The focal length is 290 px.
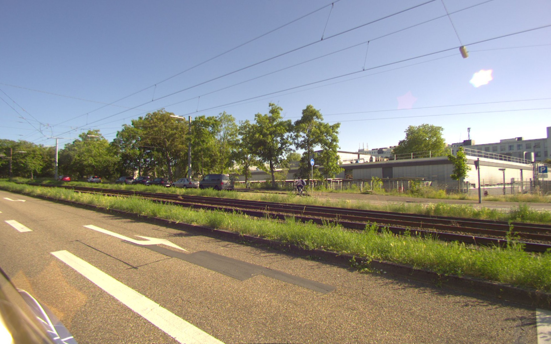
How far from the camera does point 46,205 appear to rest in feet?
49.6

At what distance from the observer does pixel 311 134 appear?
3123 centimetres

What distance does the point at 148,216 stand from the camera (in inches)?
375

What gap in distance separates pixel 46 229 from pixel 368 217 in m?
10.8

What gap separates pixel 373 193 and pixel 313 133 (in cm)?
892

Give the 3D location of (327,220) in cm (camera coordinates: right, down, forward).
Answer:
(201, 170, 1020)

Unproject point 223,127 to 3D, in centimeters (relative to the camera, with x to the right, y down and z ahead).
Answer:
(-801, -709, 4776)

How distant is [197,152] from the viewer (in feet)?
142

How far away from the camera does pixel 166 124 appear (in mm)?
48340

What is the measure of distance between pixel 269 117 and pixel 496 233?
29915 mm

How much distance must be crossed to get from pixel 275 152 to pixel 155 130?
76.7 feet

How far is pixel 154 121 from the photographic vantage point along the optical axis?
1818 inches

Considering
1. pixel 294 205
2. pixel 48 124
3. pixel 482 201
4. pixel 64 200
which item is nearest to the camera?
pixel 294 205

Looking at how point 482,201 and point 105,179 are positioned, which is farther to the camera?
point 105,179

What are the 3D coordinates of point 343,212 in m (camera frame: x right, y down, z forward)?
(3.12, 1.77, 12.41)

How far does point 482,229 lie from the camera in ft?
29.6

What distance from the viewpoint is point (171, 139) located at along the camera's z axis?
4874 centimetres

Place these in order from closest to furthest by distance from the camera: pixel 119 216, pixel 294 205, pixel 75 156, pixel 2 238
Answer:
pixel 2 238 → pixel 119 216 → pixel 294 205 → pixel 75 156

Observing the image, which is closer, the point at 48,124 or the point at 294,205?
the point at 294,205

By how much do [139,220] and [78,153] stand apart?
246 feet

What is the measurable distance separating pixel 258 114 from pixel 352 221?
26.4 metres

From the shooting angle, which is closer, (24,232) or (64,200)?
(24,232)

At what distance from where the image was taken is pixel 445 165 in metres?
41.3
